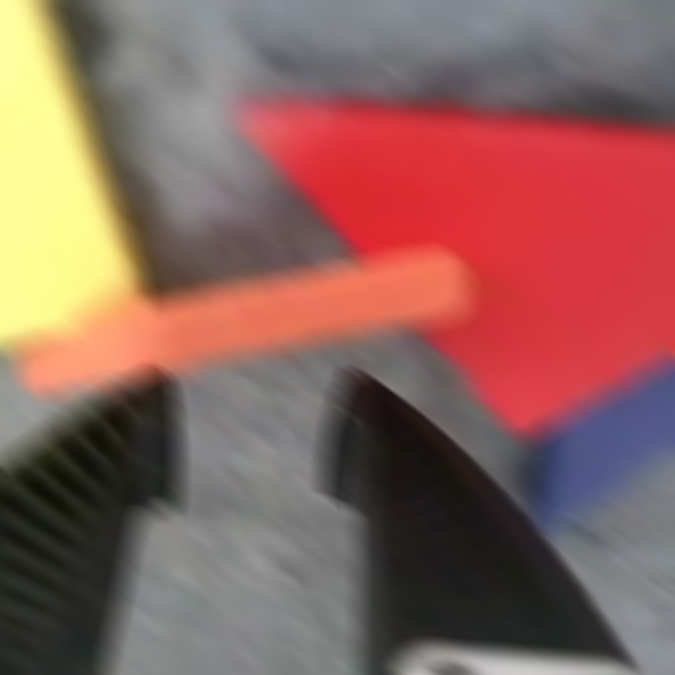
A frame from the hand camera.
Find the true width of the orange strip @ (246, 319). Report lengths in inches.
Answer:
0.4
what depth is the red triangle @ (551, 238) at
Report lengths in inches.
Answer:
5.0
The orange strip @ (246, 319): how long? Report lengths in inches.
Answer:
2.9
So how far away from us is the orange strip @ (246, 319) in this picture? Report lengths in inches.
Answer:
5.3
